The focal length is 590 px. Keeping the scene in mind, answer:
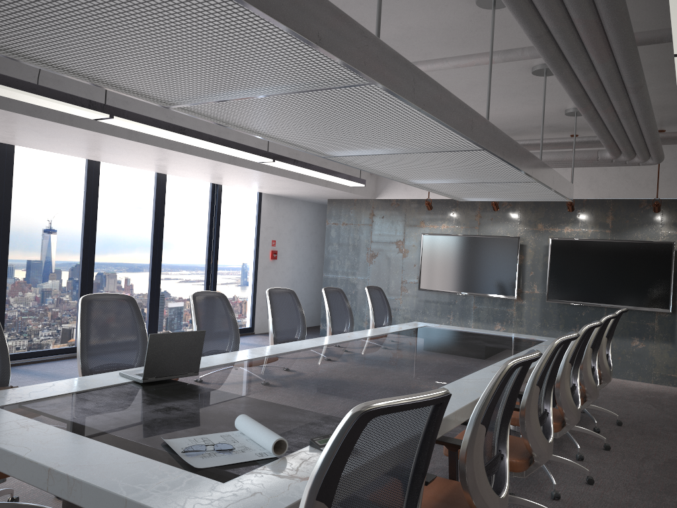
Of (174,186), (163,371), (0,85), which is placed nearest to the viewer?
(163,371)

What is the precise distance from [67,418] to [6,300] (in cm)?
509

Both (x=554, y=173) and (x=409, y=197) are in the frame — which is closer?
(x=554, y=173)

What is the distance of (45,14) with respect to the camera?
2.10 m

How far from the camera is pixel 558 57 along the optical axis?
364 cm

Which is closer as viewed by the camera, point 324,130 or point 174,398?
point 174,398

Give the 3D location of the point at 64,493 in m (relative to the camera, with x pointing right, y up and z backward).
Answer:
(-0.90, -0.78, -1.92)

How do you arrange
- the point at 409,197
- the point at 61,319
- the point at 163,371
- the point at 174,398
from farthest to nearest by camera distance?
the point at 409,197 → the point at 61,319 → the point at 163,371 → the point at 174,398

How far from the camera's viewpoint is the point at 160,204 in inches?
343

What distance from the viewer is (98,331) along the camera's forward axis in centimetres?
382

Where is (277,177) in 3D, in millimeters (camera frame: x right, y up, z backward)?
(-849, 1060, -8137)

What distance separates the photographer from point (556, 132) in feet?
26.2

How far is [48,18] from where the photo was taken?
2132 mm

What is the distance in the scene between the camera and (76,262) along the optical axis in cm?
758

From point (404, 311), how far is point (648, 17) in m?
6.47

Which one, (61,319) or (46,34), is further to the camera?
(61,319)

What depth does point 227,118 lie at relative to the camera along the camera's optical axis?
3.60 m

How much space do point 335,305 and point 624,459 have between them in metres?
2.99

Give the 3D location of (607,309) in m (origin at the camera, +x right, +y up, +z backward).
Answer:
(3.83, -0.80, -8.36)

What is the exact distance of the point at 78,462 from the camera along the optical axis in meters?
2.03

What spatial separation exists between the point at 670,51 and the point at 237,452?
4742mm

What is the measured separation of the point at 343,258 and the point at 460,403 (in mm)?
7542

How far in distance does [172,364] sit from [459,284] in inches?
264
